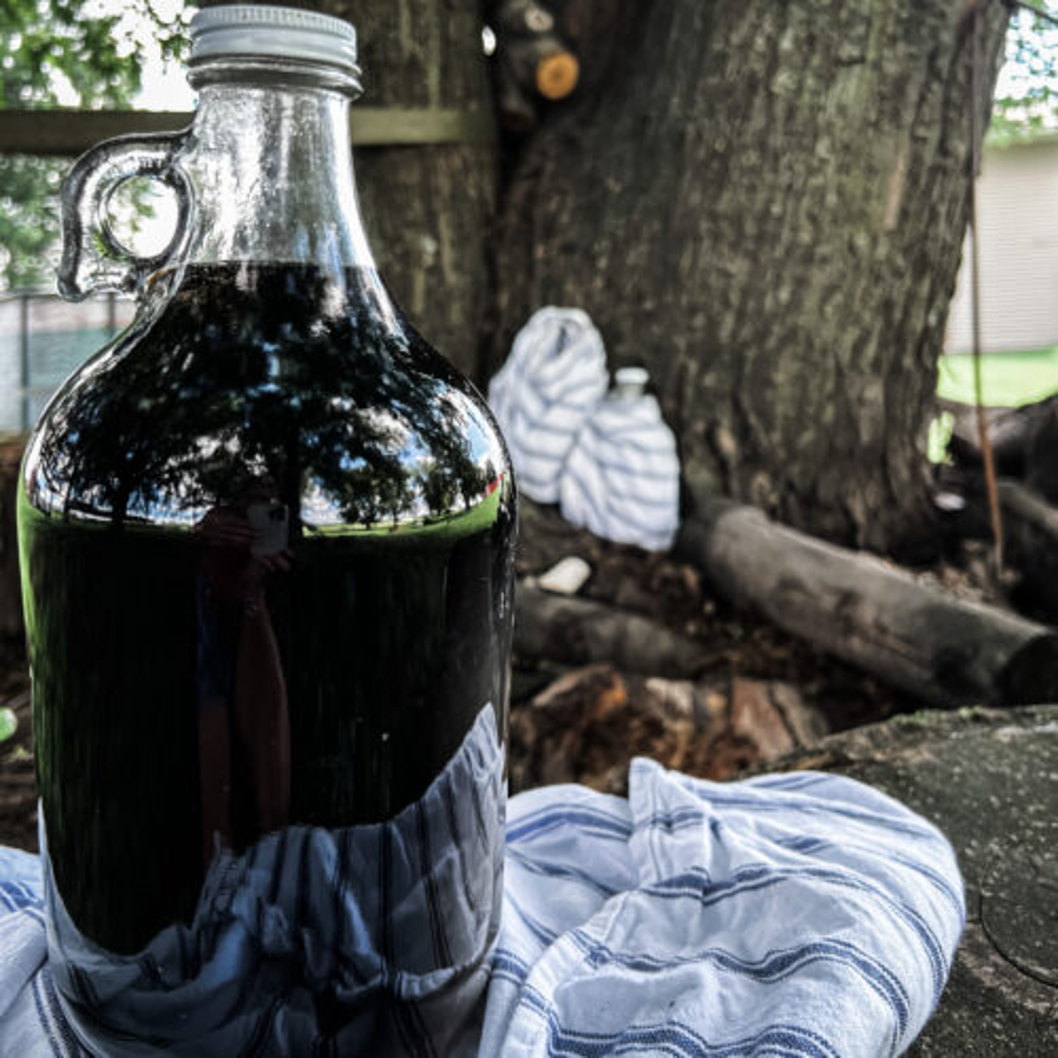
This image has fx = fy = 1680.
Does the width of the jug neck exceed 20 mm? Yes.
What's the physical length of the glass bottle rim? 40 mm.
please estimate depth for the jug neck 410 mm.
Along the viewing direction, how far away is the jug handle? 431 mm.
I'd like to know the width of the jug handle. 34 mm.
